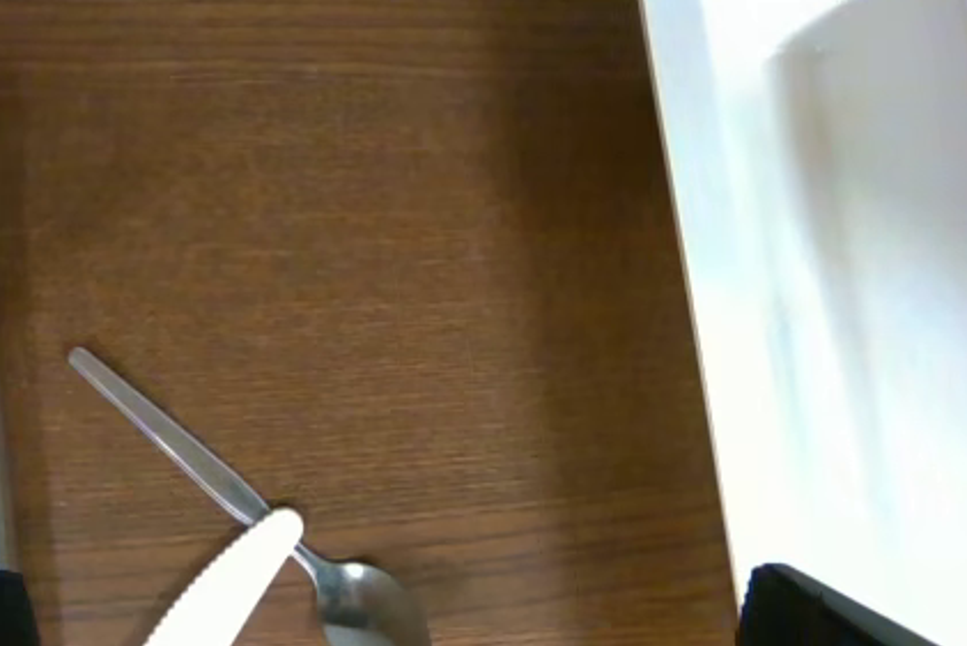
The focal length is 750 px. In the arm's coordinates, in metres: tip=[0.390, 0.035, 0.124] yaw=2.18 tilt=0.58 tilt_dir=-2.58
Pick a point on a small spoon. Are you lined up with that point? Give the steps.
Small spoon: at (256, 509)
Spot straight below the gripper: (373, 507)
Error right in the image ~ -0.036 m
Error up in the image ~ -0.001 m
Image right, in the arm's axes = (cos(yaw), sin(yaw)) = (cos(2.18), sin(2.18)) = (-0.572, 0.820)
Image up, in the arm's axes = (-sin(yaw), cos(yaw)) = (-0.820, -0.572)
Move = error right * image right + error up * image up = -0.036 * (-0.572, 0.820) + (-0.001) * (-0.820, -0.572) = (0.021, -0.029) m
New position = tip + move = (0.390, 0.035) + (0.021, -0.029) = (0.411, 0.006) m
Distance to move = sqrt(0.021**2 + (-0.029)**2) = 0.036 m
Lined up (within 0.02 m)? 0.036 >= 0.02, so no
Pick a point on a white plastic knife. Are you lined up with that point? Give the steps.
White plastic knife: at (200, 642)
Spot straight below the gripper: (373, 507)
Error right in the image ~ -0.050 m
Error up in the image ~ -0.039 m
Image right, in the arm's axes = (cos(yaw), sin(yaw)) = (cos(2.18), sin(2.18)) = (-0.572, 0.820)
Image up, in the arm's axes = (-sin(yaw), cos(yaw)) = (-0.820, -0.572)
Move = error right * image right + error up * image up = -0.050 * (-0.572, 0.820) + (-0.039) * (-0.820, -0.572) = (0.061, -0.019) m
New position = tip + move = (0.390, 0.035) + (0.061, -0.019) = (0.451, 0.016) m
Distance to move = sqrt(0.061**2 + (-0.019)**2) = 0.064 m
Lined up (within 0.02 m)? 0.064 >= 0.02, so no
